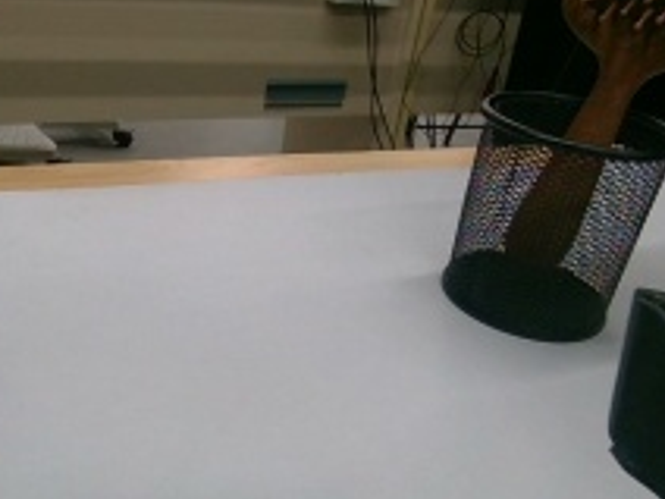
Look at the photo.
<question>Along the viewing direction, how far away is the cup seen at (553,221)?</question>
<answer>Close to 32 cm.</answer>
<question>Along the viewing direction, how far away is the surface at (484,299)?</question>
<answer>Close to 35 cm.</answer>
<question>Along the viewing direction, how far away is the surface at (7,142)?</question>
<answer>Close to 178 cm.</answer>
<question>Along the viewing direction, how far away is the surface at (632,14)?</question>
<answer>Close to 34 cm.</answer>
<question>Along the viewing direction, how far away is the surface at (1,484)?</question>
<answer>Close to 20 cm.</answer>
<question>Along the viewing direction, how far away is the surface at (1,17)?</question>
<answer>Close to 125 cm.</answer>
